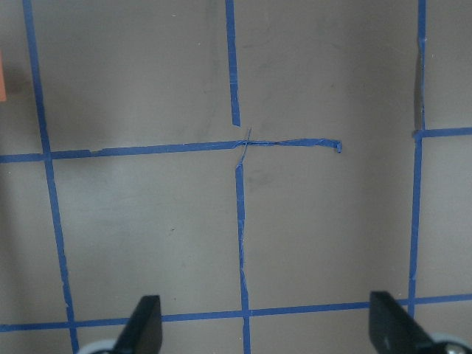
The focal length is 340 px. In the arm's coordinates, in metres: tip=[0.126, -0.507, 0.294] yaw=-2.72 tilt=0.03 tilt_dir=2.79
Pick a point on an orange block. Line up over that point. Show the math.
Orange block: at (2, 90)
Going straight down, the gripper lands at: (243, 196)
Error right in the picture ≈ -0.257 m
Error up in the picture ≈ 0.131 m
Picture right, in the arm's axes = (cos(yaw), sin(yaw)) = (cos(-2.72), sin(-2.72)) = (-0.912, -0.409)
Picture up, in the arm's axes = (-sin(yaw), cos(yaw)) = (0.409, -0.912)
Move = error right * picture right + error up * picture up = -0.257 * (-0.912, -0.409) + 0.131 * (0.409, -0.912) = (0.288, -0.014) m
Goal = tip + move = (0.126, -0.507) + (0.288, -0.014) = (0.414, -0.521) m
Length of the move = sqrt(0.288^2 + (-0.014)^2) = 0.288 m
Lined up before the move (within 0.02 m)? 0.288 >= 0.02, so no
